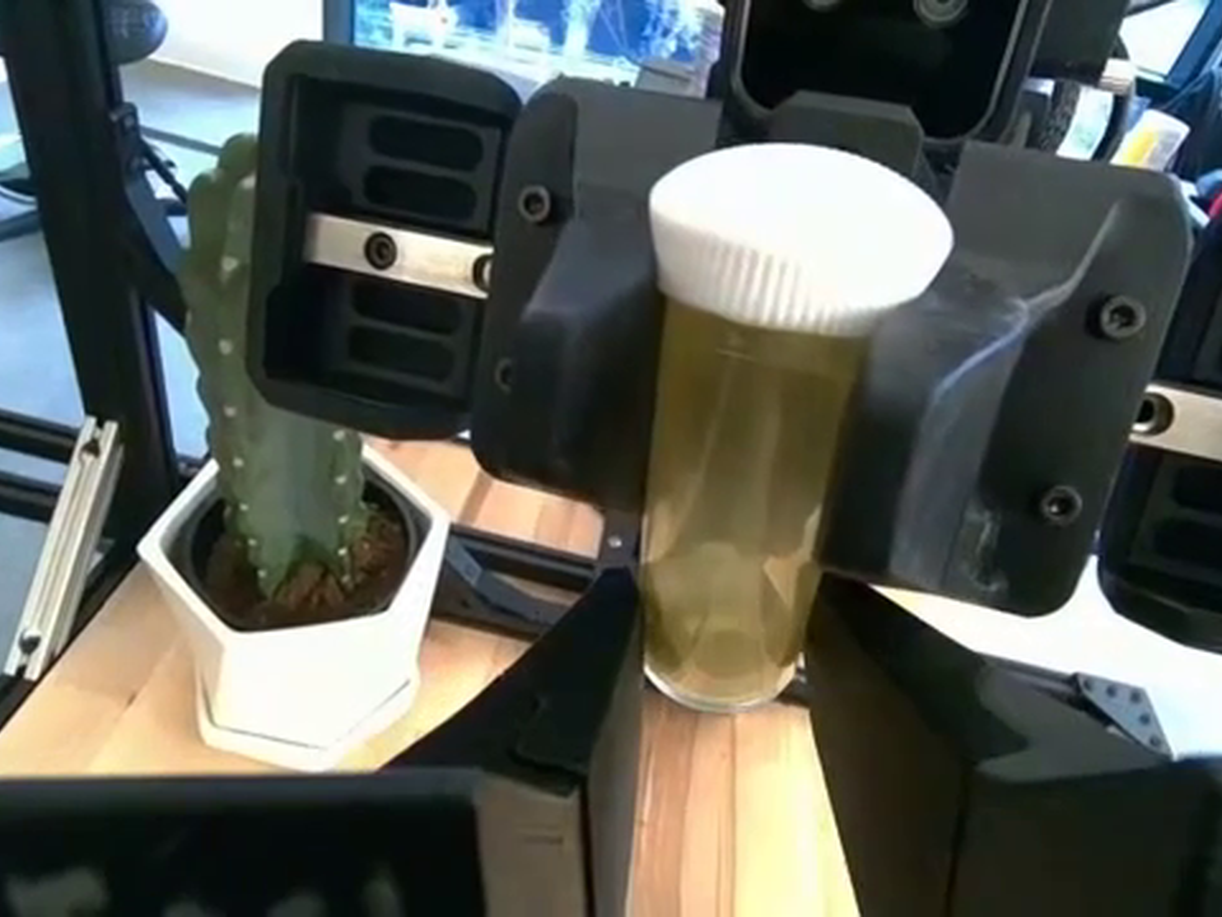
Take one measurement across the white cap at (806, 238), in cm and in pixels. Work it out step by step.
Physical size ≈ 2.8 cm
Edges: (652, 218), (947, 257)
Size in pixels = √((947 − 652)² + (257 − 218)²) = 298 px
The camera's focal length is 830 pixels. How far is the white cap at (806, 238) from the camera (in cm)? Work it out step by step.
Depth = focal length × physical size / size in pixels = 830 × 2.8 / 298 = 7.8 cm
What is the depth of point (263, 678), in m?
0.397
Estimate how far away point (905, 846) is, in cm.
7.2
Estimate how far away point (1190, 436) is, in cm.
11.2
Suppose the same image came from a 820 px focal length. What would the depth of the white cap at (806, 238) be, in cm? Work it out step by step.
Depth = focal length × physical size / size in pixels = 820 × 2.8 / 298 = 7.7 cm
